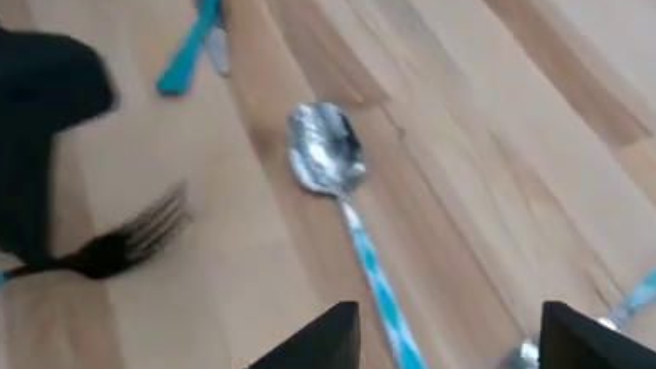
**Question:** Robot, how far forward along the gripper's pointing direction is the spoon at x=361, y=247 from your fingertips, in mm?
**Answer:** ~145 mm

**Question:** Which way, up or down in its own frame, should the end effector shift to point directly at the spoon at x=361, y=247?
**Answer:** Down

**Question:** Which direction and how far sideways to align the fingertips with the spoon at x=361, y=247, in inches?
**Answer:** Left by 1.2 in

